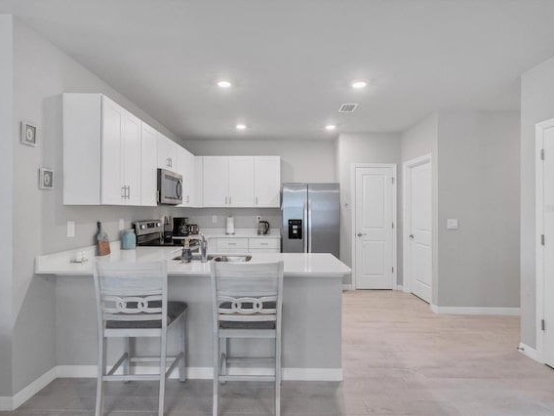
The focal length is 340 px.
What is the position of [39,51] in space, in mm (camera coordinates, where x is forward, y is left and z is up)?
(2384, 1684, 1109)

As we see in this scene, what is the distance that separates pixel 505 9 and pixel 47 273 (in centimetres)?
346

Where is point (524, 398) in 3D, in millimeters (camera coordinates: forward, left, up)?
(2383, -1685, -1301)

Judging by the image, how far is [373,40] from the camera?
248 centimetres

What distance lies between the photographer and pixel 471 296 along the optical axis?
14.1 ft

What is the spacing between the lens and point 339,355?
101 inches

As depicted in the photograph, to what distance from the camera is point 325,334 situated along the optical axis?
8.45ft

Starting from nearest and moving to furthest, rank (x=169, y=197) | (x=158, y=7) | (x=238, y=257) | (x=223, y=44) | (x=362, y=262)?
(x=158, y=7) → (x=223, y=44) → (x=238, y=257) → (x=169, y=197) → (x=362, y=262)

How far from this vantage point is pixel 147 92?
11.5ft

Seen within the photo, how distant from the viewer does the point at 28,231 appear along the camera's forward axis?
2.26 metres

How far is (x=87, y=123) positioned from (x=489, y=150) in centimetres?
441

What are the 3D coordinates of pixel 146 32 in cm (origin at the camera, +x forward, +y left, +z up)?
(234, 90, 121)

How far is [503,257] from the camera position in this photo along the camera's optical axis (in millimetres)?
4258

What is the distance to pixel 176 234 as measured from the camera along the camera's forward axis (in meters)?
5.18

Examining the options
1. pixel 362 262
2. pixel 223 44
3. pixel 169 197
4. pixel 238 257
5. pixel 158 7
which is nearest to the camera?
pixel 158 7

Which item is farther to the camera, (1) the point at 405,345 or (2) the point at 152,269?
(1) the point at 405,345

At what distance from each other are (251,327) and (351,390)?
0.92 metres

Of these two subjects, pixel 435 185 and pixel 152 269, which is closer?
pixel 152 269

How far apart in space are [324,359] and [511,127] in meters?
3.74

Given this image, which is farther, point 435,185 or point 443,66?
point 435,185

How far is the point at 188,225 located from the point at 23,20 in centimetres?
350

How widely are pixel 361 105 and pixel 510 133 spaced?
194 cm

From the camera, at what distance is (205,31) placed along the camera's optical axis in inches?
92.4
